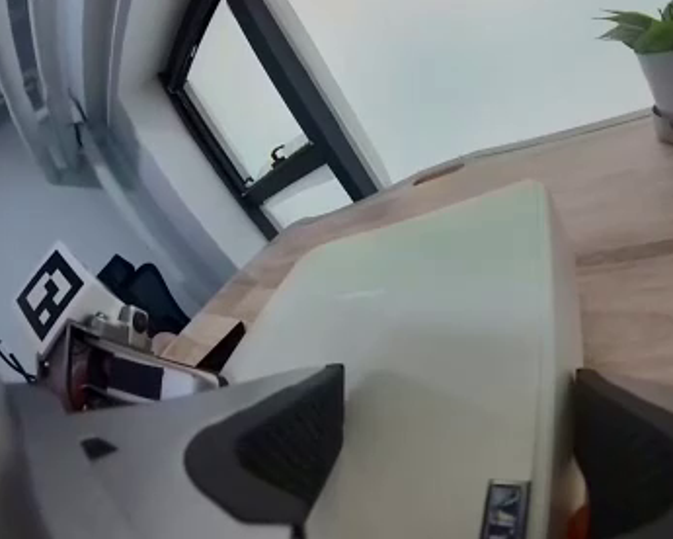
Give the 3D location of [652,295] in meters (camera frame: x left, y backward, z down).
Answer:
(-0.174, -0.105, 0.024)

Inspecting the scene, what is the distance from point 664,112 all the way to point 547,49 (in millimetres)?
531

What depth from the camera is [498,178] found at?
0.343m

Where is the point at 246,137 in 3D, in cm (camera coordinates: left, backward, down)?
(49.0, -149.9, -64.7)

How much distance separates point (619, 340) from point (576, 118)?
0.748 m

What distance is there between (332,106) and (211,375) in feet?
3.461

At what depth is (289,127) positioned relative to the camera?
4.102 feet

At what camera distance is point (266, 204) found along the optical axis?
5.806 feet

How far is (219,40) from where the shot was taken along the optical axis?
1.116m

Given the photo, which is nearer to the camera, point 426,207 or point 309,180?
point 426,207

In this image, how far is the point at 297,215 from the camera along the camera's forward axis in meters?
1.655

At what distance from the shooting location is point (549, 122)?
0.580 metres

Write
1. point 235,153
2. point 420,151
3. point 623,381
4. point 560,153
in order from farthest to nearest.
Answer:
point 235,153 > point 420,151 > point 560,153 > point 623,381

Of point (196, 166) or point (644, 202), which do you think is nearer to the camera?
point (644, 202)

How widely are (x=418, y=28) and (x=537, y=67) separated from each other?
0.354m

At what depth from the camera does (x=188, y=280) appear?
7.048 feet

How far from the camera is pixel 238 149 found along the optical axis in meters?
1.618

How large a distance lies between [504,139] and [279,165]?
1028 millimetres

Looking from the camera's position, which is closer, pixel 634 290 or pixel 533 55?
pixel 634 290

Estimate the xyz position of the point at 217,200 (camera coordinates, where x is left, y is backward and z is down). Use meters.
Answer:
(0.694, -1.745, -0.373)

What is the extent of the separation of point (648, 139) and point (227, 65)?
1534mm

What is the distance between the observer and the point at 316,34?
0.861m

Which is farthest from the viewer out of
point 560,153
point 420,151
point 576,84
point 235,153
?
point 235,153
